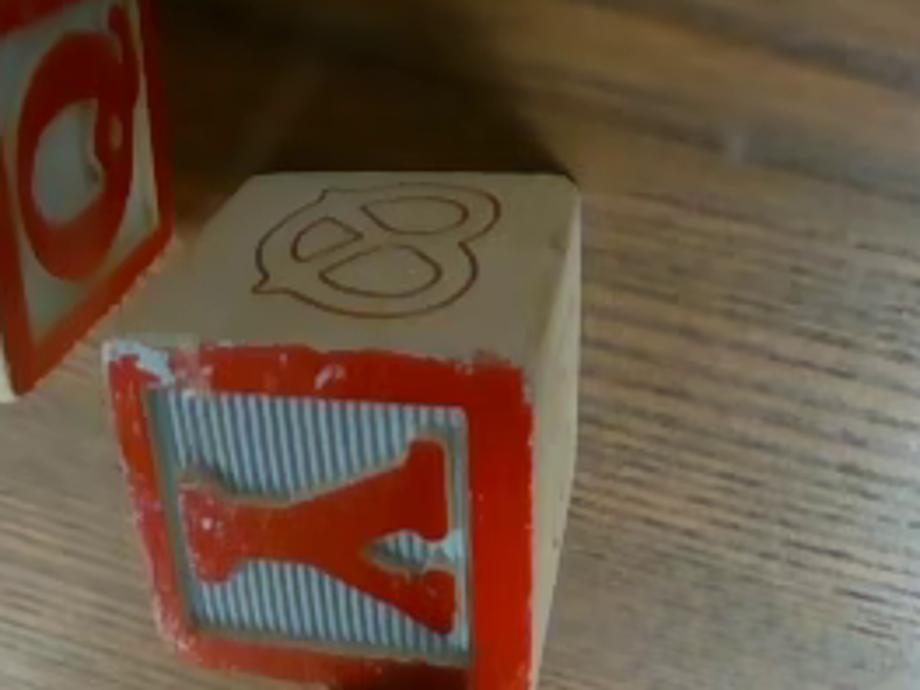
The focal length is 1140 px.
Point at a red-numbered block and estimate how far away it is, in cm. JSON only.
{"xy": [341, 366], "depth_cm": 7.2}
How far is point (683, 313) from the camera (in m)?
0.099
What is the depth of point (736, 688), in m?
0.117
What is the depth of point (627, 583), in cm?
11.4
